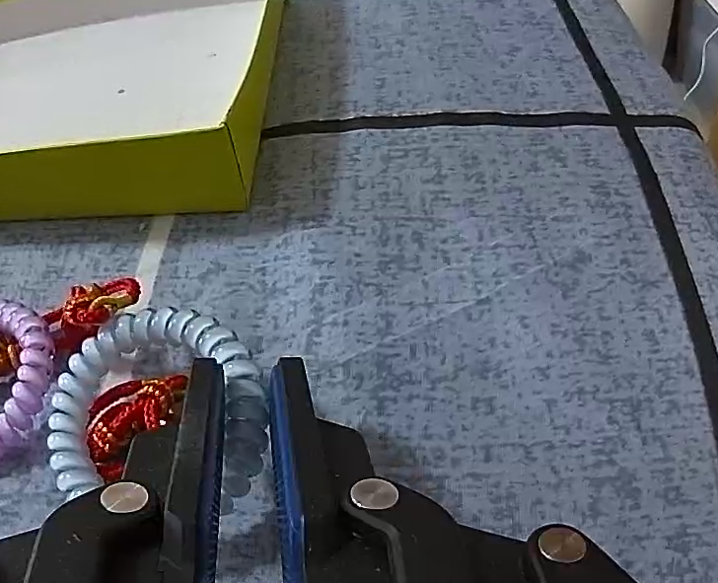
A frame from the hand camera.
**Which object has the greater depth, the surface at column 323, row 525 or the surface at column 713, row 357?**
The surface at column 713, row 357.

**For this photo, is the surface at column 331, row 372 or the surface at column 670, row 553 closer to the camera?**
The surface at column 670, row 553.

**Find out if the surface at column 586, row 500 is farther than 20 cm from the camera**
No.

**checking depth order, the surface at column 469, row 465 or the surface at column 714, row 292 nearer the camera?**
The surface at column 469, row 465.

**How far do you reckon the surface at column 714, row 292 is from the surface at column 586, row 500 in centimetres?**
7.3 cm.

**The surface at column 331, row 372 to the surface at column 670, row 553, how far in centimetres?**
9.3 cm.

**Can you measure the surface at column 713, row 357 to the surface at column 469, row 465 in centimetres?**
7.2 cm.

